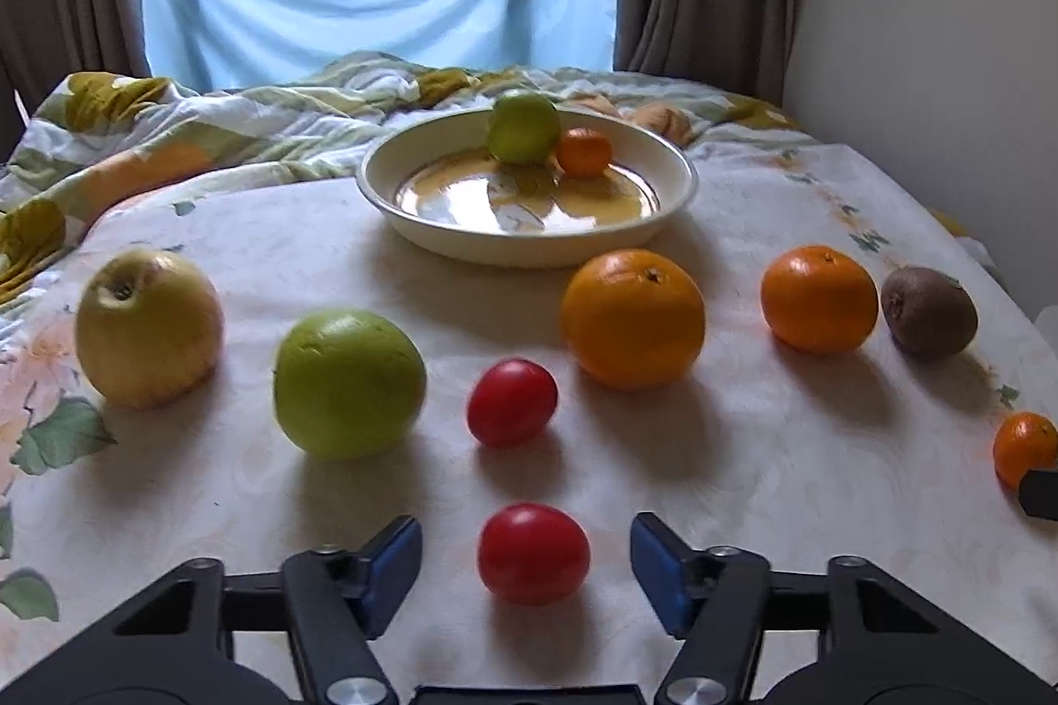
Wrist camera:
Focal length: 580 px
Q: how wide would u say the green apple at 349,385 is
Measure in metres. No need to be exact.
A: I'd estimate 0.05 metres.
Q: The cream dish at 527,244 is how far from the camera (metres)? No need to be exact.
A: Around 0.25 metres.
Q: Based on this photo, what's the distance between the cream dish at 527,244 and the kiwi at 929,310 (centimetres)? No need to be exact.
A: 20 centimetres or so.
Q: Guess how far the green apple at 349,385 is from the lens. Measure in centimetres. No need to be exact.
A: The camera is 17 centimetres from the green apple at 349,385.
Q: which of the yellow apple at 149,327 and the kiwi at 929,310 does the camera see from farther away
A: I think the kiwi.
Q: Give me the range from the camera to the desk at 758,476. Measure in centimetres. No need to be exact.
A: The depth is 20 centimetres.
